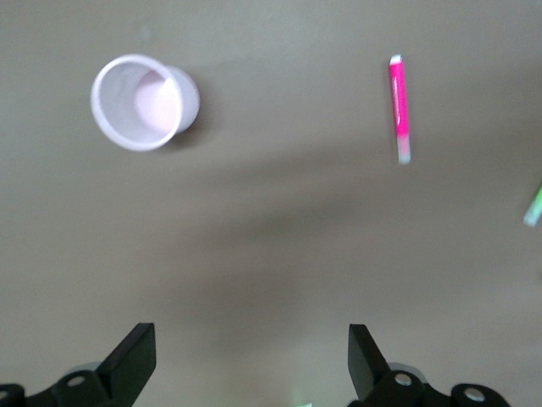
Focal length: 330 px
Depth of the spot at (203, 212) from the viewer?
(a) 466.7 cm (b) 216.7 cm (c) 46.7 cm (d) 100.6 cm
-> c
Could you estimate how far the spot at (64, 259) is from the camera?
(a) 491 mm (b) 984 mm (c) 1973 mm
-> a
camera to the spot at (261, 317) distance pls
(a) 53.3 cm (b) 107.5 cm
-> a
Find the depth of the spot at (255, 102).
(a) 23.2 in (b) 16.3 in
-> b
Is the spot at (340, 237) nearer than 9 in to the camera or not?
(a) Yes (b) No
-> b
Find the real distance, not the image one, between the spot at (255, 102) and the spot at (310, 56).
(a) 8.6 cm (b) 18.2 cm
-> a
